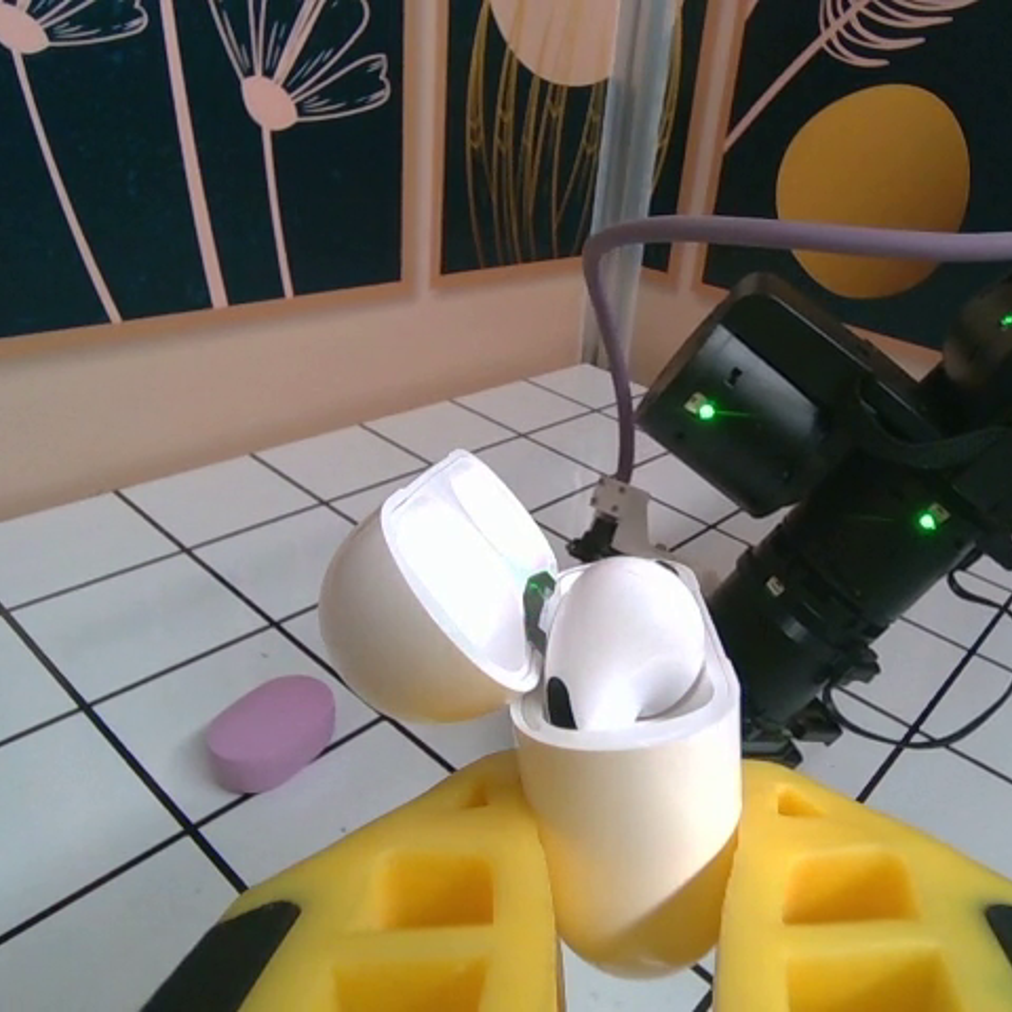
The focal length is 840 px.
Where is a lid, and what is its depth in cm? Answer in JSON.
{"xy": [431, 589], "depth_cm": 7.1}
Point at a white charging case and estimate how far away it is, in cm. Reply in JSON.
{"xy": [627, 791], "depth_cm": 7.0}
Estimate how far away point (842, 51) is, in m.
0.71
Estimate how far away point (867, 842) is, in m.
0.07
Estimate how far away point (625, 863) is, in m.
0.07
